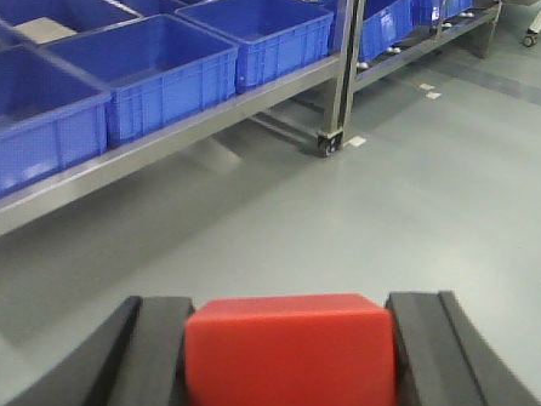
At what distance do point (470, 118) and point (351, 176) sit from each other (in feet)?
2.389

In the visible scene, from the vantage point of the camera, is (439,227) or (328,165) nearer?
(439,227)

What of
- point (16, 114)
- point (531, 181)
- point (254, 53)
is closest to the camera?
point (16, 114)

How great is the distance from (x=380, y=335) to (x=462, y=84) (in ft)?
9.354

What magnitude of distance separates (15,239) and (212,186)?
607 mm

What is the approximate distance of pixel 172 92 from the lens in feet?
4.854

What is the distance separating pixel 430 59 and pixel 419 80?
27.1 cm

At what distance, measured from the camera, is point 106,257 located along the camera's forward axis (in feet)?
5.493

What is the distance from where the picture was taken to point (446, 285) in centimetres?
163.7

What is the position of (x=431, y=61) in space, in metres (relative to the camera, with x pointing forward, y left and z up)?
(2.950, -0.803, 0.709)

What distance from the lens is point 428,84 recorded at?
2.730 metres

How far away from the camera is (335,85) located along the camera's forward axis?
1995 mm

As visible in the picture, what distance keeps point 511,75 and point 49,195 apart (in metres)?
2.346

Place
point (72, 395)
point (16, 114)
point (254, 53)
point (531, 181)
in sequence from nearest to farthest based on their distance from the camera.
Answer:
point (72, 395) → point (16, 114) → point (254, 53) → point (531, 181)

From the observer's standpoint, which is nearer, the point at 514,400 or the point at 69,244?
the point at 514,400

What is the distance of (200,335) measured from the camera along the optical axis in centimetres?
9.6

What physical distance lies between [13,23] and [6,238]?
2.217 feet

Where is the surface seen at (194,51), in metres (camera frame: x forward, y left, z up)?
(1.708, 0.216, 0.433)

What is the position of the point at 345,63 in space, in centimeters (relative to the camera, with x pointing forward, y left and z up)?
(196.9, -24.8, 46.4)

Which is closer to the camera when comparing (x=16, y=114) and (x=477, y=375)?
(x=477, y=375)

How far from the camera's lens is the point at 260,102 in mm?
1706

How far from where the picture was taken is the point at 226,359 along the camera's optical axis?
0.312 ft

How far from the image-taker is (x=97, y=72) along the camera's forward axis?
164.5 centimetres
